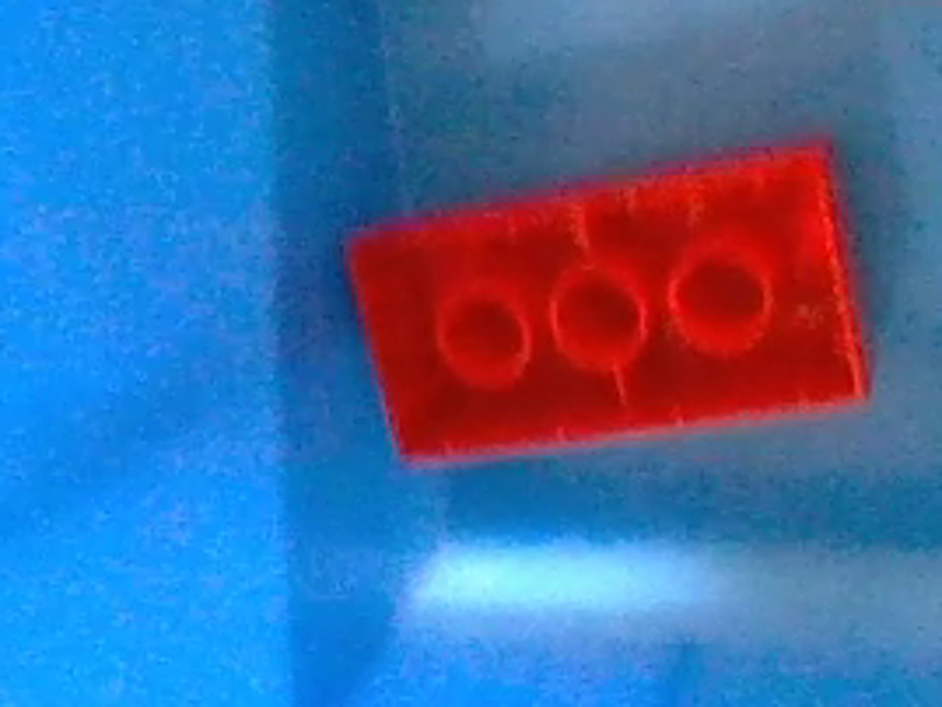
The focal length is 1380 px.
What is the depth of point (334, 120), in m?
0.184
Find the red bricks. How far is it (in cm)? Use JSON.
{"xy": [607, 306], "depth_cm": 17.9}
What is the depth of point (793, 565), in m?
0.200
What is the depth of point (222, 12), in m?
0.161
